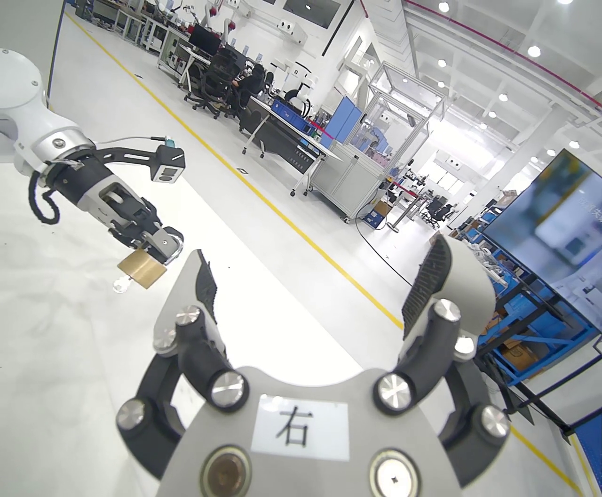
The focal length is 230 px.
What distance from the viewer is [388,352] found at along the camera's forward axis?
68.05 inches

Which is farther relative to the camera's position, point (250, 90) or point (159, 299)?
point (250, 90)

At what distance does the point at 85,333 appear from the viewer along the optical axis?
0.283 metres

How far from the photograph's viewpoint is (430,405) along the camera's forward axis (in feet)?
4.912

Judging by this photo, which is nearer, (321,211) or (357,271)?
(357,271)

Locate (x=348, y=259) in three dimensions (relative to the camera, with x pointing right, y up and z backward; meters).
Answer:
(0.512, -0.200, -2.584)

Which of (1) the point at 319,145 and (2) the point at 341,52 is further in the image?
(2) the point at 341,52

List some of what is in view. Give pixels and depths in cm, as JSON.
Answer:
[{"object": "silver key", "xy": [120, 284], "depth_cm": 35.7}, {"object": "padlock", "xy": [140, 274], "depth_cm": 26.5}]

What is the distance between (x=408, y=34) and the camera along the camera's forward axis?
4810mm

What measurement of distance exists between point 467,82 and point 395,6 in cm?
234.8

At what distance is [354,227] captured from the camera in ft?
11.508

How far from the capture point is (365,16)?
499.6 cm

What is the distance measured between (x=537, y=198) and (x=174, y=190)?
2.326 meters

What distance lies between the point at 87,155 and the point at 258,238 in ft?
5.800

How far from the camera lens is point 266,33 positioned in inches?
223.48

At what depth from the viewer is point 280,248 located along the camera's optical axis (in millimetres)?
2059

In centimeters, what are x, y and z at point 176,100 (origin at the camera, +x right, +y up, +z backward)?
(-224.5, 246.7, -370.5)

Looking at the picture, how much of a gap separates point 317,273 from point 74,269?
1827mm
